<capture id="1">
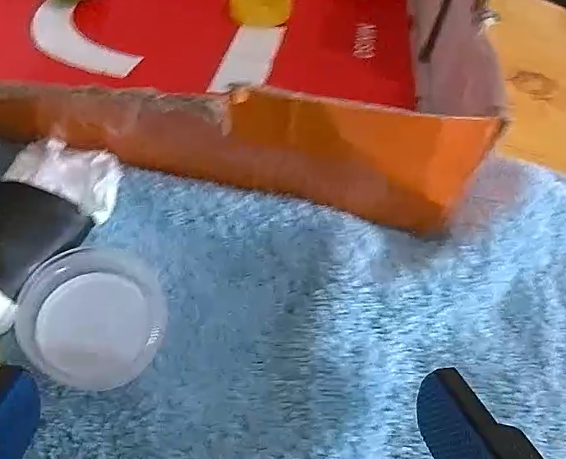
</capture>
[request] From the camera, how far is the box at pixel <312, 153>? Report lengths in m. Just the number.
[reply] 0.136
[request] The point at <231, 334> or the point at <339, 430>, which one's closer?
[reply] point at <339, 430>
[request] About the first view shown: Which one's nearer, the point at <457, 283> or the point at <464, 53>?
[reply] point at <457, 283>
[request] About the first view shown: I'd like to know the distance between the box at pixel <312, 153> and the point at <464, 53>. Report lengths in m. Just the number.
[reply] 0.086
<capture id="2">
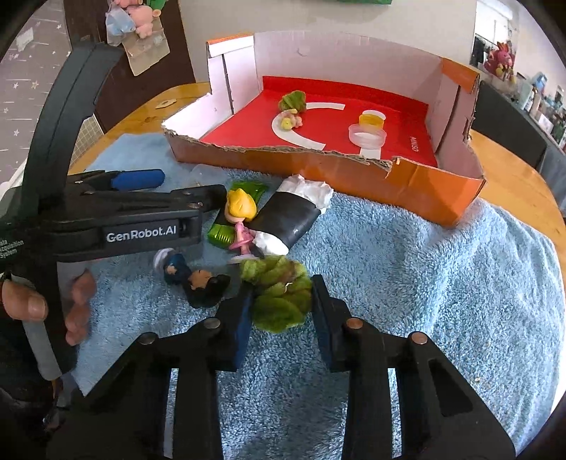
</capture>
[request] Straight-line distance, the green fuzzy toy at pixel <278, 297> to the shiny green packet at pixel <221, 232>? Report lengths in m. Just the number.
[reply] 0.061
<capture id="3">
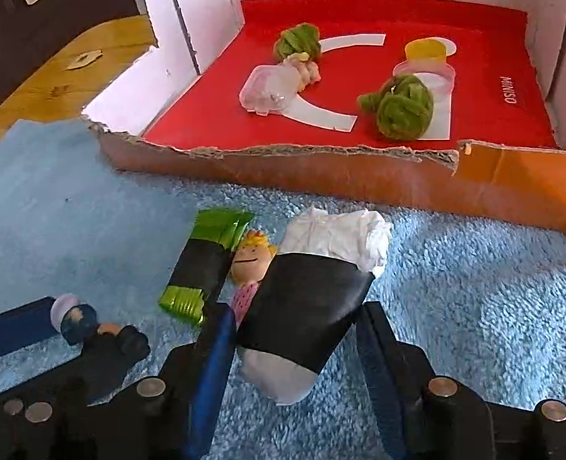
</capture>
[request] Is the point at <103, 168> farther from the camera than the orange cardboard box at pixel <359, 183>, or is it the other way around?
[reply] point at <103, 168>
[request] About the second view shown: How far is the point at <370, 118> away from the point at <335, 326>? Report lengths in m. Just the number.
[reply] 0.233
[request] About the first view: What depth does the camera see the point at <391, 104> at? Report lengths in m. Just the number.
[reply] 0.201
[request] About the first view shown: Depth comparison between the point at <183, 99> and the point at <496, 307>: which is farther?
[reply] point at <496, 307>
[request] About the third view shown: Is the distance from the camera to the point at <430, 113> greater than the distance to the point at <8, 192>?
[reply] No
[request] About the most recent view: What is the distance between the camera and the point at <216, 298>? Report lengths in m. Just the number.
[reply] 0.163
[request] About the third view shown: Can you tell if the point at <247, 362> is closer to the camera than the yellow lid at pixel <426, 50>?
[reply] Yes
